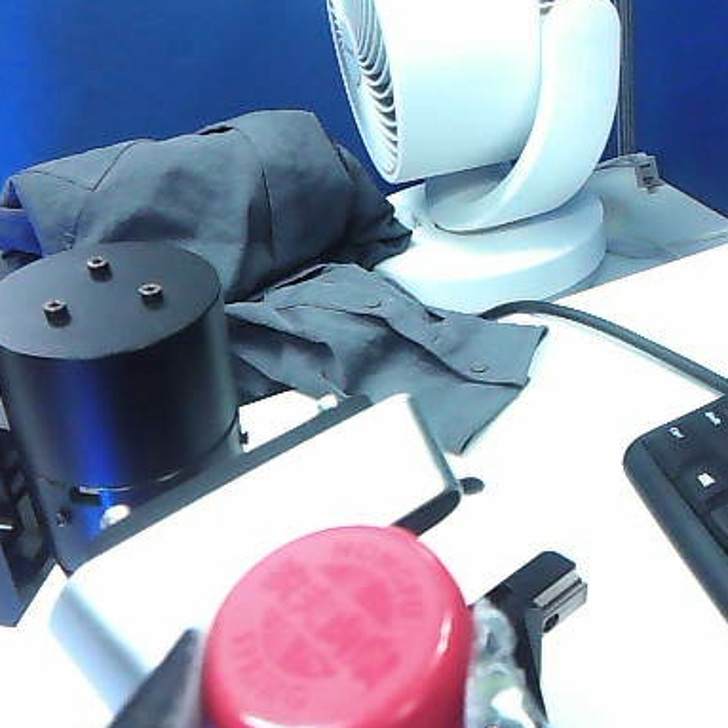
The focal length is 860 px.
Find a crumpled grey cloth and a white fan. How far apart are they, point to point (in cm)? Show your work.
Crumpled grey cloth: pixel (238, 221), depth ≈ 51.7 cm
White fan: pixel (464, 69), depth ≈ 50.7 cm
Gap in the image plane ≈ 16.1 cm
Depth gap = 51.7 − 50.7 = 1.0 cm
Distance = √(gap in the image plane² + depth gap²) = √(16.1² + 1.0²) = 16.1 cm
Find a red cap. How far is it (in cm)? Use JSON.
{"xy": [341, 637], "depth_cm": 9.0}
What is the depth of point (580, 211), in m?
0.608
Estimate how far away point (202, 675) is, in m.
0.089
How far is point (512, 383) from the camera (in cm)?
46.2
